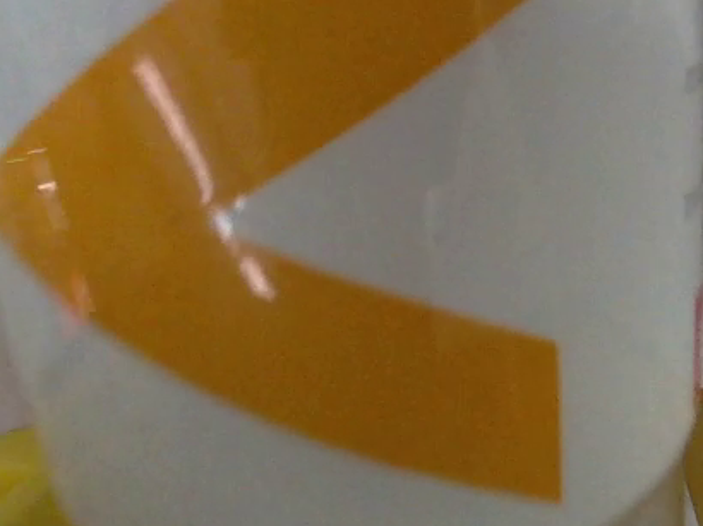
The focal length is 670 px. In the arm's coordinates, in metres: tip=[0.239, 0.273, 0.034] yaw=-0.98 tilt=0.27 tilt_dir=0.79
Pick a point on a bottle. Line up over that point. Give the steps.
Bottle: pixel (352, 213)
Going straight down, the gripper lands at: (433, 365)
Gap right in the image: about -0.003 m
Gap up in the image: about 0.040 m
Image right, in the arm's axes = (cos(yaw), sin(yaw)) = (cos(-0.98), sin(-0.98)) = (0.557, -0.830)
Image up, in the arm's axes = (-sin(yaw), cos(yaw)) = (0.830, 0.557)
Move = gap right * image right + gap up * image up = -0.003 * (0.557, -0.830) + 0.040 * (0.830, 0.557) = (0.032, 0.025) m
New position = tip + move = (0.239, 0.273) + (0.032, 0.025) = (0.271, 0.298) m
Length of the move = sqrt(0.032^2 + 0.025^2) = 0.041 m
Lined up already (within 0.02 m)? 0.041 >= 0.02, so no
